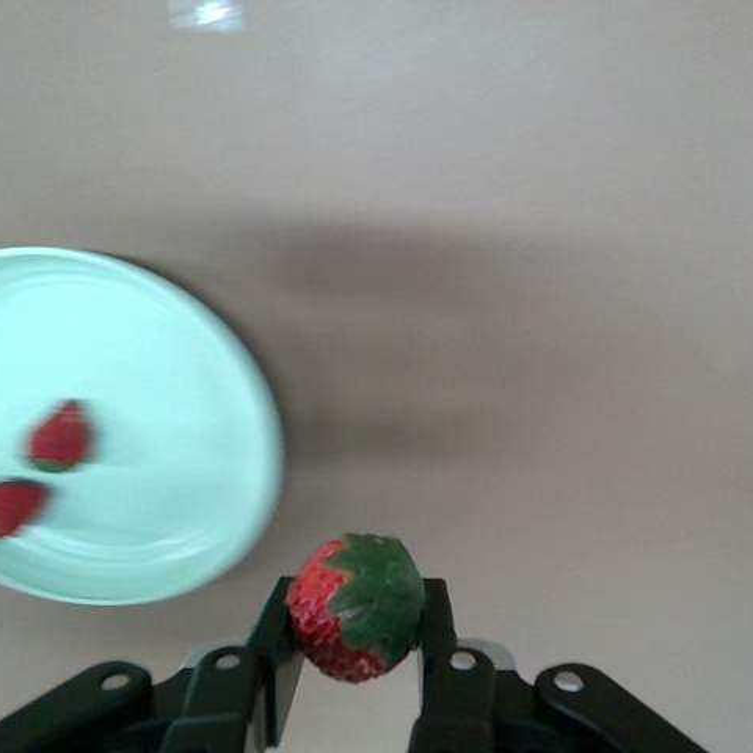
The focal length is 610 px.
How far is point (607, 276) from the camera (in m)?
0.301
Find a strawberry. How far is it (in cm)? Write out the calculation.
Pixel: (355, 595)
Edge pixels: (329, 543), (388, 670)
Span in the image = sqrt((388 - 329)^2 + (670 - 543)^2) = 140 px
Actual span ≈ 3.1 cm
Depth = focal length * actual span / span in the image = 610 * 3.1 / 140 = 13.5 cm
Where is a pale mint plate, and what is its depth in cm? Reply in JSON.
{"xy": [7, 333], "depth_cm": 30.1}
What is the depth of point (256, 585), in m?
0.367
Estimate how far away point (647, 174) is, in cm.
28.4
